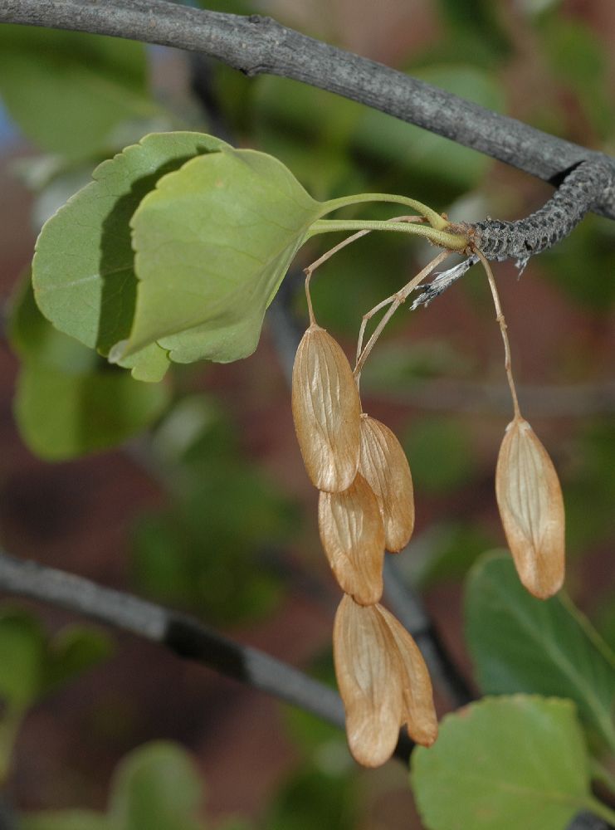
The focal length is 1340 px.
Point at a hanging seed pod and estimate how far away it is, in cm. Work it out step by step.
Pixel: (530, 510)
Opposite edges: (515, 418), (547, 598)
Apparent size = sqrt((547 - 515)**2 + (598 - 418)**2) = 183 px
Real size ~ 1.8 cm
Distance = focal length * real size / apparent size = 1340 * 1.8 / 183 = 13.2 cm
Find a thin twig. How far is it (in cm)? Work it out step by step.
Pixel: (503, 332)
Opposite edges: (478, 251), (518, 418)
Apparent size = sqrt((518 - 478)**2 + (418 - 251)**2) = 172 px
Real size ~ 1.7 cm
Distance = focal length * real size / apparent size = 1340 * 1.7 / 172 = 13.2 cm
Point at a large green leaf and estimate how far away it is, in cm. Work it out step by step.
Pixel: (105, 247)
Opposite edges: (74, 335), (147, 136)
Apparent size = sqrt((147 - 74)**2 + (335 - 136)**2) = 212 px
Real size ~ 2.1 cm
Distance = focal length * real size / apparent size = 1340 * 2.1 / 212 = 13.3 cm
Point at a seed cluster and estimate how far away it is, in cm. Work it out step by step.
Pixel: (358, 548)
Opposite edges: (322, 329), (388, 757)
Apparent size = sqrt((388 - 322)**2 + (757 - 329)**2) = 433 px
Real size ~ 4.2 cm
Distance = focal length * real size / apparent size = 1340 * 4.2 / 433 = 13.0 cm
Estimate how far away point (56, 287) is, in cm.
13.6
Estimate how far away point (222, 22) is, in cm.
12.9
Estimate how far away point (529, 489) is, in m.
0.133
